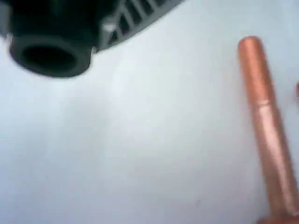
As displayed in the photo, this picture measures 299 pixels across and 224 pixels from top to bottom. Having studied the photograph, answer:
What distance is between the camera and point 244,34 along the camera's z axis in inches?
6.17
